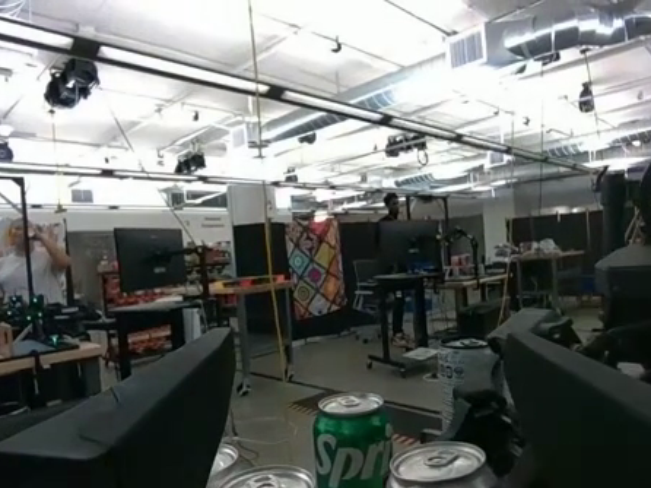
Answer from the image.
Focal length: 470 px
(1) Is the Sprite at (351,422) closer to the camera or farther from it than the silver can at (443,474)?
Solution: farther
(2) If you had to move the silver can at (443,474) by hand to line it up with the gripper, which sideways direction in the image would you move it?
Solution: left
